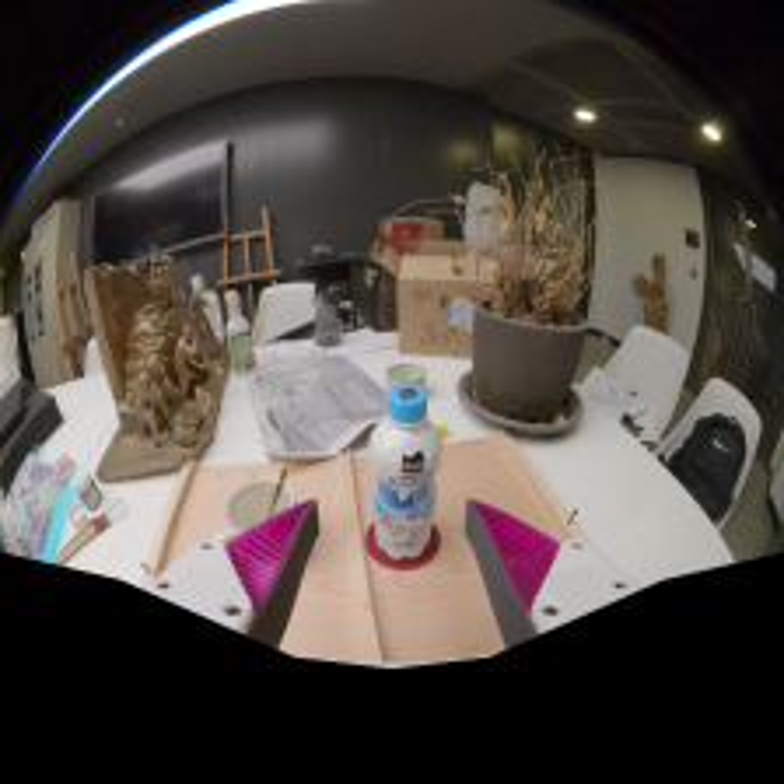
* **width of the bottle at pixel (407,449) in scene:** 5.0 centimeters.
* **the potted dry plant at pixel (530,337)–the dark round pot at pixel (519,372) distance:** 6.5 centimeters.
